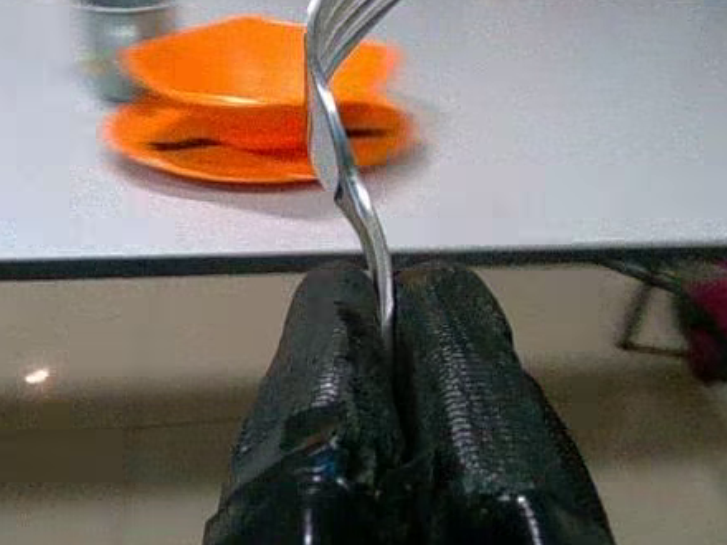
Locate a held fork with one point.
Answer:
[327,33]

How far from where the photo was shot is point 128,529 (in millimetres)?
939

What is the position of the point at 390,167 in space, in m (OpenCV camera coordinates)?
(0.018, -0.072, 0.460)

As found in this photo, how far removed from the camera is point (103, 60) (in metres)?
0.51

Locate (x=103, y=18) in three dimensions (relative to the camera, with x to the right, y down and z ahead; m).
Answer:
(-0.198, -0.193, 0.493)

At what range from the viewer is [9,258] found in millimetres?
347

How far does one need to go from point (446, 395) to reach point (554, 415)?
1.1 centimetres

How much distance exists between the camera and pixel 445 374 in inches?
2.74

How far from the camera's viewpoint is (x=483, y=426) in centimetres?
6.3

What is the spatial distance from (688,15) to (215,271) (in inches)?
32.68

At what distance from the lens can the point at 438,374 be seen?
0.07 meters

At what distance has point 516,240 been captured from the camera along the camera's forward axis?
397 mm

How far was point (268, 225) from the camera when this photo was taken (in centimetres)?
39.2

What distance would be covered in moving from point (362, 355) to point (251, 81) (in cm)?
49.0

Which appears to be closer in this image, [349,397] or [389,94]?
[349,397]

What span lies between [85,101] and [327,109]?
0.49m

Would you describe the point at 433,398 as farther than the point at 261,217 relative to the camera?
No
